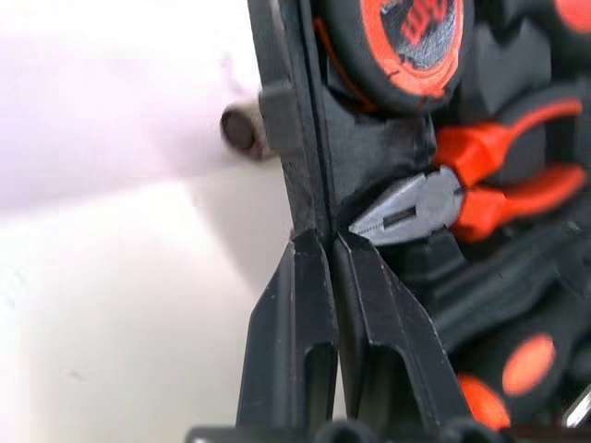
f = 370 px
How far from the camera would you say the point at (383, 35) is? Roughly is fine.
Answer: 4 inches.
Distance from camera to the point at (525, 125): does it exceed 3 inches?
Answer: Yes.
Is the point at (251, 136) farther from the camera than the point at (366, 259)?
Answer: Yes.
